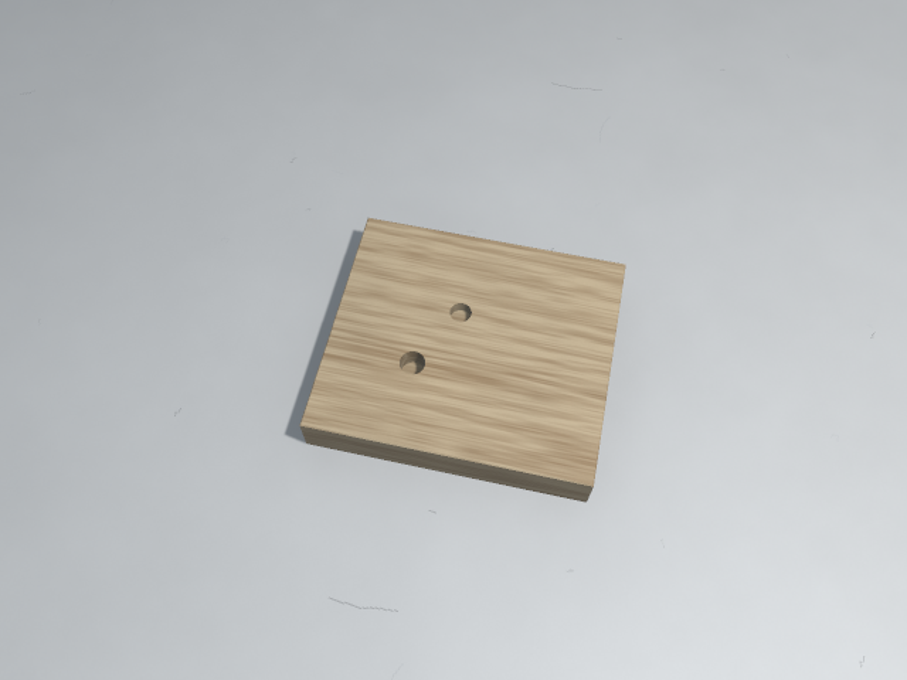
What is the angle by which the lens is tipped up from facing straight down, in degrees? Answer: 29°
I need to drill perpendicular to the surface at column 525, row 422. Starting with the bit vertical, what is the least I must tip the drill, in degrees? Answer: 0°
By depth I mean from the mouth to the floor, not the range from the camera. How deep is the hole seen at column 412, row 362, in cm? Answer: 0.9 centimetres
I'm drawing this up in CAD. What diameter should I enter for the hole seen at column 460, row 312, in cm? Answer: 0.9 centimetres
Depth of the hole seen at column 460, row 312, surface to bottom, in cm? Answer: 0.6 centimetres
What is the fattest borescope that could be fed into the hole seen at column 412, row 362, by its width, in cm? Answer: 1.0 centimetres
